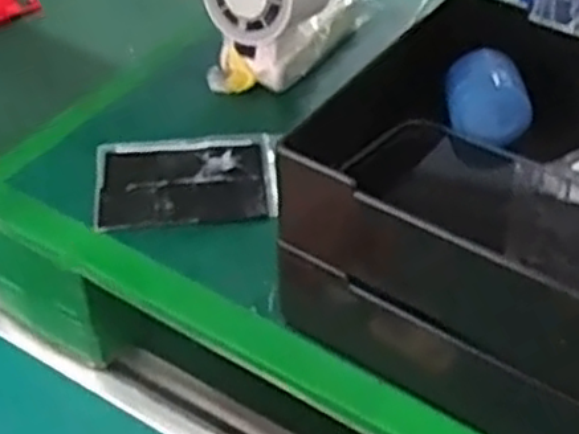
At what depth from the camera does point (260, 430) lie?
52.0 cm

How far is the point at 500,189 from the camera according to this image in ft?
1.477

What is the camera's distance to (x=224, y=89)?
1.905ft

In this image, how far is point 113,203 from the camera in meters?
0.507

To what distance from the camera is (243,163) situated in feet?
1.735

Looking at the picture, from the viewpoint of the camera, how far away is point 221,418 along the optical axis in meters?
0.524

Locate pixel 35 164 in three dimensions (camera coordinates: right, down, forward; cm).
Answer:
(-15.1, -3.1, 54.2)

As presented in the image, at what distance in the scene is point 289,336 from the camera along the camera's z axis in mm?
439

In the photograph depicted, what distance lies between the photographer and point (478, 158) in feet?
1.469

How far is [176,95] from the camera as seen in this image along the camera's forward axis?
22.73 inches
